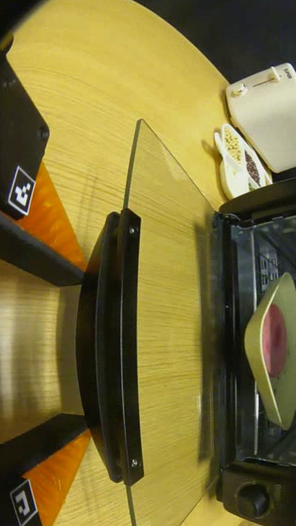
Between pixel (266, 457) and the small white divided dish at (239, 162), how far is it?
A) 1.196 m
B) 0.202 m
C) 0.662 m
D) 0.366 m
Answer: D) 0.366 m
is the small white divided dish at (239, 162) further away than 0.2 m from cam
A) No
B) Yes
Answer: B) Yes
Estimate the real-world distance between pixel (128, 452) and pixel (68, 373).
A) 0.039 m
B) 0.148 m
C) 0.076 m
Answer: C) 0.076 m
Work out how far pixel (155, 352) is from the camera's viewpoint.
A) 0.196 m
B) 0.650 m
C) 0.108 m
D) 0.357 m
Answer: A) 0.196 m
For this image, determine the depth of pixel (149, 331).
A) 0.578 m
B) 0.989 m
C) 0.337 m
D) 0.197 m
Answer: D) 0.197 m
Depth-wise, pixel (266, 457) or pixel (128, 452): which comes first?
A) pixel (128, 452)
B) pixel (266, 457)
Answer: A) pixel (128, 452)
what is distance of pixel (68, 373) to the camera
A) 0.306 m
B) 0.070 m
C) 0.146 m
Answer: C) 0.146 m
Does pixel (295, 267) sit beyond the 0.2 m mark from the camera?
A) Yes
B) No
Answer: A) Yes
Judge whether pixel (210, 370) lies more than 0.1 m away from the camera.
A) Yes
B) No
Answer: A) Yes
